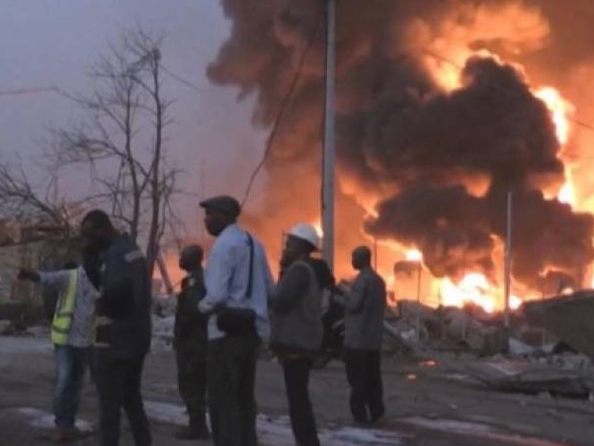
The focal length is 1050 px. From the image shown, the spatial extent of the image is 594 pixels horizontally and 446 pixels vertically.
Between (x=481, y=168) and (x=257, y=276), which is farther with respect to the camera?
(x=481, y=168)

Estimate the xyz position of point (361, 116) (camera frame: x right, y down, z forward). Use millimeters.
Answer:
(1952, -3245, 31845)

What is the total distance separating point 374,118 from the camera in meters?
31.0

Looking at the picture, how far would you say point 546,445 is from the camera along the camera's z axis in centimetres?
801

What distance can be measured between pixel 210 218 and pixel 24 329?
21345 mm

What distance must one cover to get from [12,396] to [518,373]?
5800mm

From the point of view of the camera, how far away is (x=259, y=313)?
575 centimetres

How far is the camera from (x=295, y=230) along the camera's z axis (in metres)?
6.79

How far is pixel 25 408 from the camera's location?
9.37 metres

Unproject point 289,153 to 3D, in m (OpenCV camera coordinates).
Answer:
(-0.26, -2.25, 34.01)

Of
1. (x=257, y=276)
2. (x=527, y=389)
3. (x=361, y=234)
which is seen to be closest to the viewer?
(x=257, y=276)

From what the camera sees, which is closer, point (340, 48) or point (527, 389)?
point (527, 389)

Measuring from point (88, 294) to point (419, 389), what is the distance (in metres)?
5.63

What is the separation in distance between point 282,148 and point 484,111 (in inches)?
265

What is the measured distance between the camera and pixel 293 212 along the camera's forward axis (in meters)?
36.4

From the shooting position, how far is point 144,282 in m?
6.06

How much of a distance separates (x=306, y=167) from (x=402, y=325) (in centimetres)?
1419

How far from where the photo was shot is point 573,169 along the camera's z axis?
114 feet

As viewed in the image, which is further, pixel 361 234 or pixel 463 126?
pixel 361 234

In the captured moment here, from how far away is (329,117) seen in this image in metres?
17.7

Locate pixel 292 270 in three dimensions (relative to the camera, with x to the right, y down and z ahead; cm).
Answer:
(-3, 29, 645)

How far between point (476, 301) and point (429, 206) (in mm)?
3108

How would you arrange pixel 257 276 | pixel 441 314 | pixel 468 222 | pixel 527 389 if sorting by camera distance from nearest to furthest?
pixel 257 276
pixel 527 389
pixel 441 314
pixel 468 222
